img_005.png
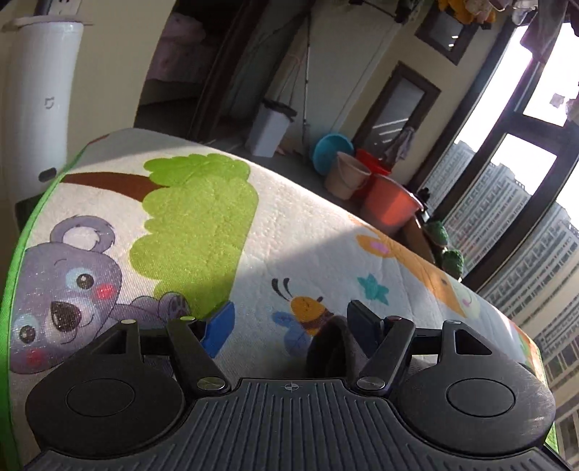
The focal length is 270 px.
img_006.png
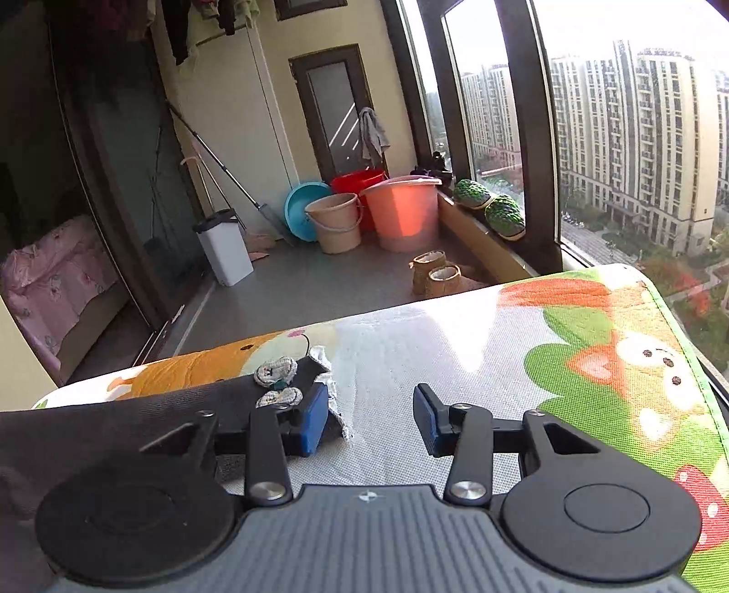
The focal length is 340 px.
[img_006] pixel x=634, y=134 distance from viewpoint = 48 cm
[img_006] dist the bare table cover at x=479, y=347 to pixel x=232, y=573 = 23 cm
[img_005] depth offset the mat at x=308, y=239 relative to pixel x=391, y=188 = -134 cm
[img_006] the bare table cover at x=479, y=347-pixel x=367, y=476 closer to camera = Pixel x=367, y=476
